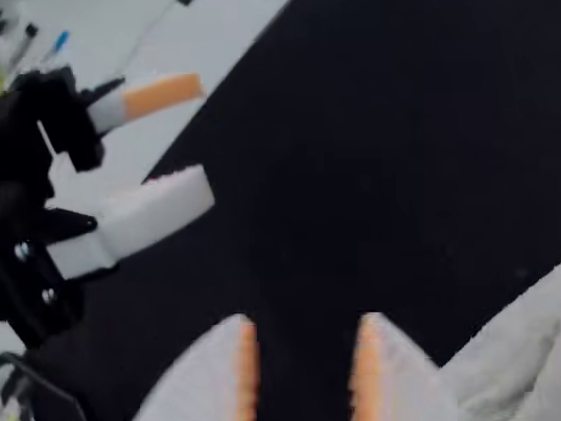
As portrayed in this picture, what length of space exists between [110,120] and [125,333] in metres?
0.18

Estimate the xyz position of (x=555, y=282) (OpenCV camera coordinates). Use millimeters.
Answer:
(91, 23, 170)

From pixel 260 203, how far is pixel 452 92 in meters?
0.13

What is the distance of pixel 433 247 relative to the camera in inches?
10.12

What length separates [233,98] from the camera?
41.4cm

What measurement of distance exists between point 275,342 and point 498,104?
16.6cm

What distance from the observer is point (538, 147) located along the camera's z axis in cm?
23.9

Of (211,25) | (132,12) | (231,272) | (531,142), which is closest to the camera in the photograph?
(531,142)

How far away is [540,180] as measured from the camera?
0.23 metres

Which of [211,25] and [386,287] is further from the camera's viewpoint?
[211,25]

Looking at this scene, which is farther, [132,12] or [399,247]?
[132,12]

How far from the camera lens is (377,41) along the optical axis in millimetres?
335

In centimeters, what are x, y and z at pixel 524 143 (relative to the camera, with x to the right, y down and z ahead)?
(11.3, -3.2, 24.5)

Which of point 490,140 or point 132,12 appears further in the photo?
point 132,12

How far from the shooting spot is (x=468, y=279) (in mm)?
237

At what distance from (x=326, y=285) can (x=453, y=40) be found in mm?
153

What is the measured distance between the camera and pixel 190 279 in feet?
1.18

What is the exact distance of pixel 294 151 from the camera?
0.34 m

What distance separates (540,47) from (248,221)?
0.654ft

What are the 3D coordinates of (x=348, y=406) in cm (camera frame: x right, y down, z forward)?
(3.0, 8.8, 24.5)

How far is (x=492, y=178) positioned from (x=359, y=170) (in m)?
0.08

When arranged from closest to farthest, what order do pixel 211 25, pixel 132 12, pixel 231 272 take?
1. pixel 231 272
2. pixel 211 25
3. pixel 132 12

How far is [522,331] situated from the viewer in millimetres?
167
